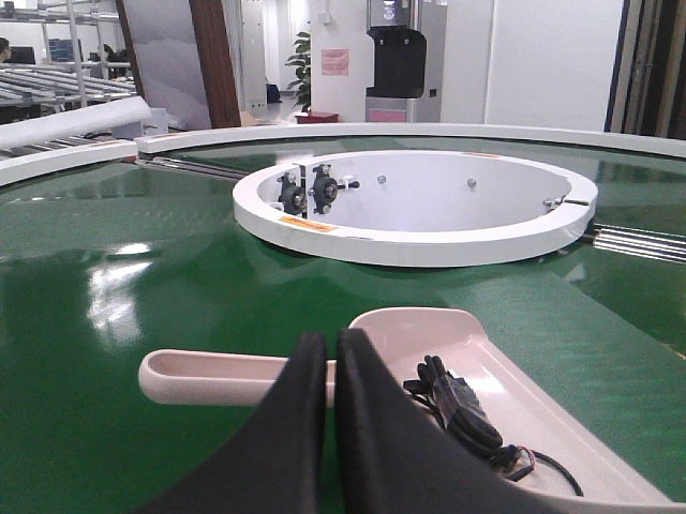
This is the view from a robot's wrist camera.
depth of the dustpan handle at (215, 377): 30.0 cm
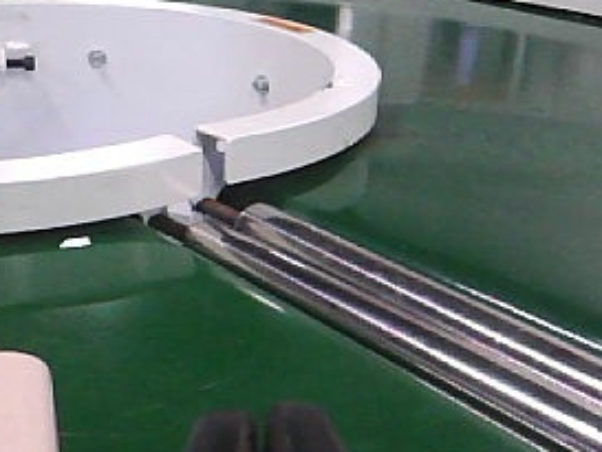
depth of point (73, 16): 114.3 cm
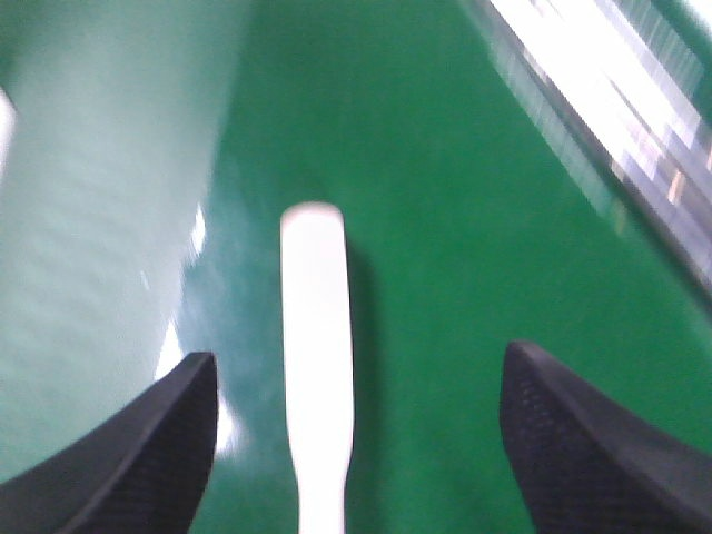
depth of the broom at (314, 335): 31.6 cm
